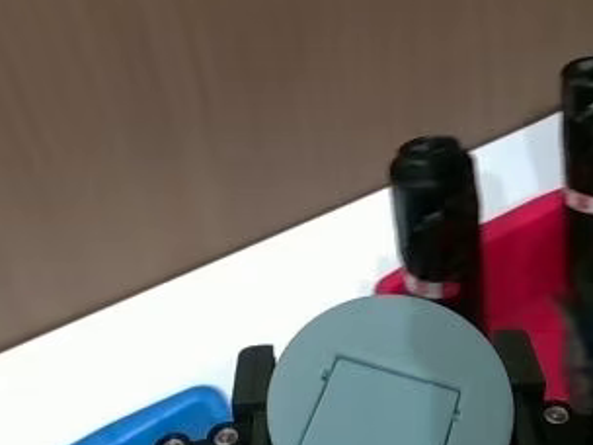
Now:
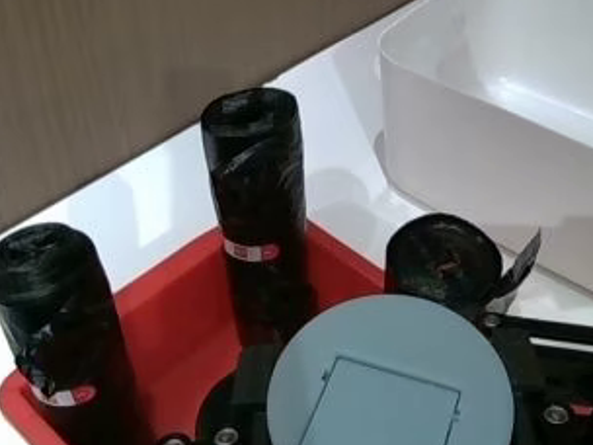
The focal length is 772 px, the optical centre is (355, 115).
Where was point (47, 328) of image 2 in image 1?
[437, 214]
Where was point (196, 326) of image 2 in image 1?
[530, 279]
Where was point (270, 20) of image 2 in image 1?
out of view
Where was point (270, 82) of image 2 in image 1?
out of view
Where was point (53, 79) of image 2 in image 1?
[413, 67]
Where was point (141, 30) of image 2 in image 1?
[486, 32]
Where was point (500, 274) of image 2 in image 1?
out of view
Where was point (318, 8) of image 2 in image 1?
out of view
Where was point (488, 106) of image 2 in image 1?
out of view
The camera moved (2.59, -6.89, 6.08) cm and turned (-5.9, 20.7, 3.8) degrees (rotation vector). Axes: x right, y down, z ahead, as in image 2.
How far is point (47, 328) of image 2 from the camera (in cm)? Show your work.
Same point in image 1: (437, 214)
Lens distortion: small
Corrected for the turn = (437, 214) rotated by (5.9, -20.7, -3.8) degrees = (158, 138)
Disparity in y = 138 − 328 = -190 px
Pixels from centre = 138 − 115 = 23 px
Depth = (focal length × move down − pixels from centre × move ahead) / disparity = (772 × (-6.89) − 23 × 6.08) / (-190) = (-5319.08 − 139.84) / (-190) = -5458.92 / (-190) = 28.7 cm
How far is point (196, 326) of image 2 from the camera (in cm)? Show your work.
Same point in image 1: (530, 279)
Lens distortion: small
Corrected for the turn = (530, 279) rotated by (5.9, -20.7, -3.8) degrees = (254, 192)
Disparity in y = 192 − 326 = -134 px
Pixels from centre = 192 − 115 = 77 px
Depth = (focal length × move down − pixels from centre × move ahead) / disparity = (772 × (-6.89) − 77 × 6.08) / (-134) = (-5319.08 − 468.16) / (-134) = -5787.24 / (-134) = 43.2 cm
